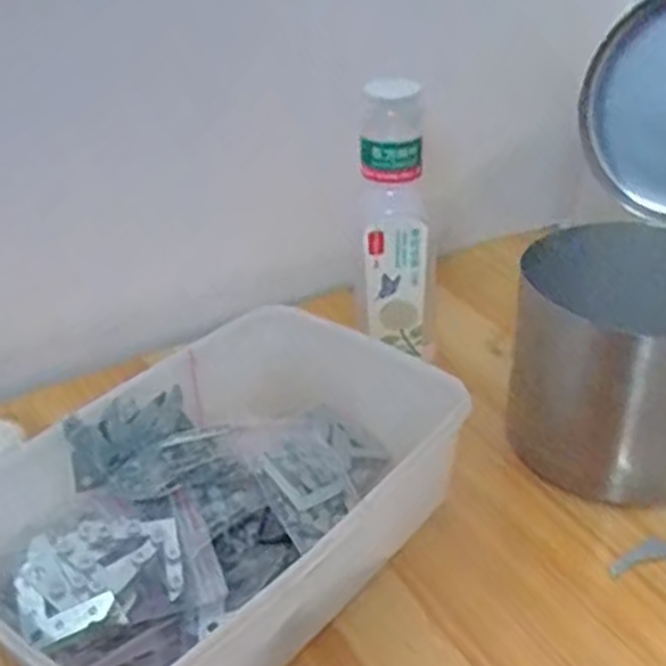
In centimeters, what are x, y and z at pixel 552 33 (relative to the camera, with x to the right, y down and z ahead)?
(17.4, -23.6, 66.1)

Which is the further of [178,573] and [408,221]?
[408,221]

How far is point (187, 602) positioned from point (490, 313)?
1.504ft

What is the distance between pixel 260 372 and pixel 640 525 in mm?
252

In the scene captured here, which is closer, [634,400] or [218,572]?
[218,572]

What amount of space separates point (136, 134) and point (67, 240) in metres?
0.105

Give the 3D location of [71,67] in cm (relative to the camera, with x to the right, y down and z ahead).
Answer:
(-9.2, -9.3, 30.6)

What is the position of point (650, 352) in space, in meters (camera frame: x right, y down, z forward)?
(0.180, 0.011, 0.459)

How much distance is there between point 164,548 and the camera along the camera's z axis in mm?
417

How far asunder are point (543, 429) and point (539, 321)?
86 mm

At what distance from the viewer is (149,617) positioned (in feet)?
1.322

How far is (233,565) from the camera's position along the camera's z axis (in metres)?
0.434

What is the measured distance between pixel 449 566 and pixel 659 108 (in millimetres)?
325

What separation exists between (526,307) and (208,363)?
19.4 centimetres

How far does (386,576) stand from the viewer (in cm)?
46.4

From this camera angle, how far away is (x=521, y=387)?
0.534 metres

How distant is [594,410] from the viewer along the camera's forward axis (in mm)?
504

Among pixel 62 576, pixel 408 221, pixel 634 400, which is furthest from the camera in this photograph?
pixel 408 221

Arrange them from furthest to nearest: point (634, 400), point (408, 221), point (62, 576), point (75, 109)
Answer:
point (408, 221) > point (634, 400) > point (62, 576) > point (75, 109)

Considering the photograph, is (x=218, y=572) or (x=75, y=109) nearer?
(x=75, y=109)

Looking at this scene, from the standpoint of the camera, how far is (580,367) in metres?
0.494

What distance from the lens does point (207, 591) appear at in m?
0.407

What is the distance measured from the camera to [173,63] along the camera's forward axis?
1.243 ft
